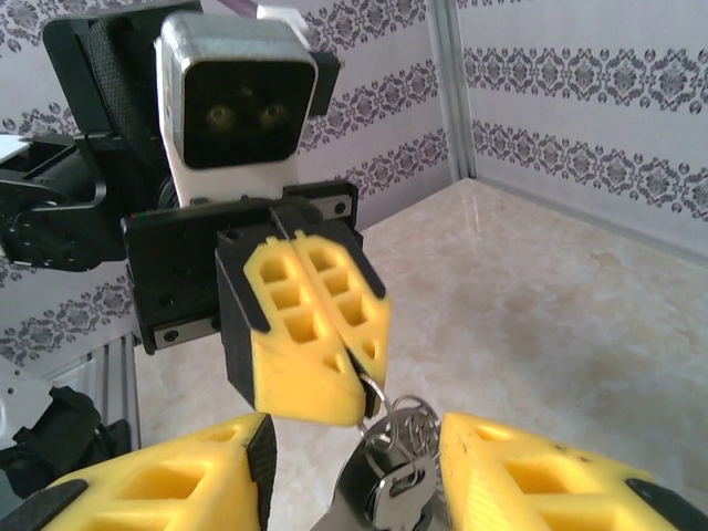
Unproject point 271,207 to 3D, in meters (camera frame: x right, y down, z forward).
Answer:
(-0.032, -0.024, 0.169)

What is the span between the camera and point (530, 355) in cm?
49.8

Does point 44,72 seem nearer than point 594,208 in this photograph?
Yes

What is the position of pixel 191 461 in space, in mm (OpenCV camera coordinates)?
(-27, 32, 71)

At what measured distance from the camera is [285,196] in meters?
0.184

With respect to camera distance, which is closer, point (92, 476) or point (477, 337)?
point (92, 476)

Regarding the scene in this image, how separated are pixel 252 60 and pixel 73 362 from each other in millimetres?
784

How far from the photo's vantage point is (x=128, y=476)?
0.066m

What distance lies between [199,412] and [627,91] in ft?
2.287

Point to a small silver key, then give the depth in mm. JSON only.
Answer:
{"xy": [389, 496], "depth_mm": 128}

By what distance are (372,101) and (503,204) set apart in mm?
301

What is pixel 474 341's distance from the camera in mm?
540

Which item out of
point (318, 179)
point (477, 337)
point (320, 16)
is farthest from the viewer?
point (318, 179)

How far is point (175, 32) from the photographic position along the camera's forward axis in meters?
0.122

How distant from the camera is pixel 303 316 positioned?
0.138 metres

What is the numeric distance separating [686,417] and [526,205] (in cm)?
43.7

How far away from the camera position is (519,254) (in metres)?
0.649

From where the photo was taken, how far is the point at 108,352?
0.734 meters
